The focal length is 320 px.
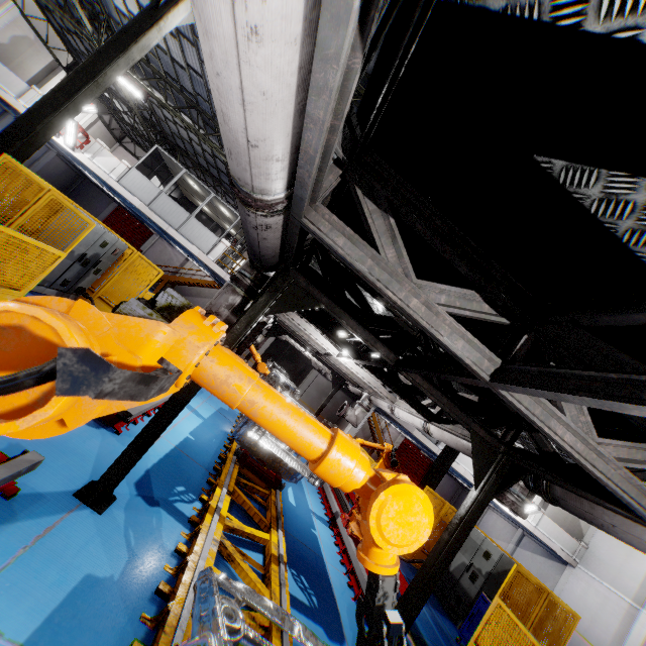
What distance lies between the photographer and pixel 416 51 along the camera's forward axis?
1.69 m

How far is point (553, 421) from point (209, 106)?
17567 millimetres

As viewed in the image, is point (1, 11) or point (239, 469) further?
point (1, 11)

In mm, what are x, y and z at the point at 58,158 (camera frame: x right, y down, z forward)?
(-20854, -12910, 25422)

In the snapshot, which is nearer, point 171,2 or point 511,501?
point 511,501

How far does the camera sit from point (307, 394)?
22172mm

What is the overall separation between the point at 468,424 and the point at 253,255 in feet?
12.4

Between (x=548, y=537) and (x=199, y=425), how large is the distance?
23.5 meters

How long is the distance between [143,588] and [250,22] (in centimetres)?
434

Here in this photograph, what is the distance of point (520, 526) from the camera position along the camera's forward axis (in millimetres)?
22469

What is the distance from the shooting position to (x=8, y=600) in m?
2.30

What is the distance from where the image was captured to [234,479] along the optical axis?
237 inches

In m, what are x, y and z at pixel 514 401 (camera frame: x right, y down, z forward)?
(1.51, 0.62, 2.55)

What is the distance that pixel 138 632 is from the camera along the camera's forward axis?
8.95 feet

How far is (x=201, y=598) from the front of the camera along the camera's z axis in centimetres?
203

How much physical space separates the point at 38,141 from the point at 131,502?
8021 mm

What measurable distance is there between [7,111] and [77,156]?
8764mm

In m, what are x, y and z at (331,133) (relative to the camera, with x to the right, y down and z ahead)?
(0.04, -0.95, 1.61)

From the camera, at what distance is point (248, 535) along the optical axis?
4926mm

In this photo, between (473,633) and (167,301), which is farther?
(473,633)

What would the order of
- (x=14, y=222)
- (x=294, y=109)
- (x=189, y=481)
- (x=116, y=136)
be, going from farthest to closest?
(x=116, y=136)
(x=14, y=222)
(x=189, y=481)
(x=294, y=109)

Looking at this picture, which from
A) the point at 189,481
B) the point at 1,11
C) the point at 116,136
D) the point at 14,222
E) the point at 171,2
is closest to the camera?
the point at 189,481

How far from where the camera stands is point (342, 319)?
4465 mm
